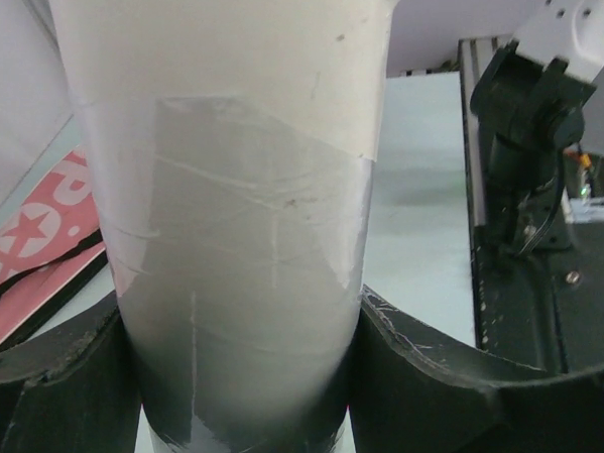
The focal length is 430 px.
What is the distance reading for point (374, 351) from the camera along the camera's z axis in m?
0.10

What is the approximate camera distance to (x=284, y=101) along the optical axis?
6.5 centimetres

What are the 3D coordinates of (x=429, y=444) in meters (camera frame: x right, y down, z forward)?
(0.021, 0.036, 0.074)

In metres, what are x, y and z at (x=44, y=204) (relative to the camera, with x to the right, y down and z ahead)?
(-0.386, -0.034, 0.612)

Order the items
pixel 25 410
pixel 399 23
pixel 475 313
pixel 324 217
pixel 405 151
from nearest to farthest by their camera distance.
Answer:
pixel 25 410, pixel 324 217, pixel 475 313, pixel 405 151, pixel 399 23

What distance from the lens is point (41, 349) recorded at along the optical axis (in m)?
0.08

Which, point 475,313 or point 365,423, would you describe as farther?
point 475,313

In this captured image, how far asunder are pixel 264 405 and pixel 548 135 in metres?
0.39

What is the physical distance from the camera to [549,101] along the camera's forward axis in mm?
380

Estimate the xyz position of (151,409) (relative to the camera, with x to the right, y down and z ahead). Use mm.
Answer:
(-38, 46, 106)

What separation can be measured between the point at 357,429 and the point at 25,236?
61.8 cm

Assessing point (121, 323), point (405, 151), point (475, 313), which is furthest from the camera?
point (405, 151)

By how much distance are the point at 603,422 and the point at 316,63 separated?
54 millimetres

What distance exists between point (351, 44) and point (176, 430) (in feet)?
0.31

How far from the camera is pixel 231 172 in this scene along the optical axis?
6.7 cm

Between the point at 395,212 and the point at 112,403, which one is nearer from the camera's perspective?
the point at 112,403

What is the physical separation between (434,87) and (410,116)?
0.07 meters

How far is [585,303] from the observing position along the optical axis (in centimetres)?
40.3

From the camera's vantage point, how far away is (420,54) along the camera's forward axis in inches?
29.36

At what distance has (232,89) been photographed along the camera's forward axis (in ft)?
0.20

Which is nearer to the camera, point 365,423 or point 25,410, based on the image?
point 25,410

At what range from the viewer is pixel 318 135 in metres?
0.07
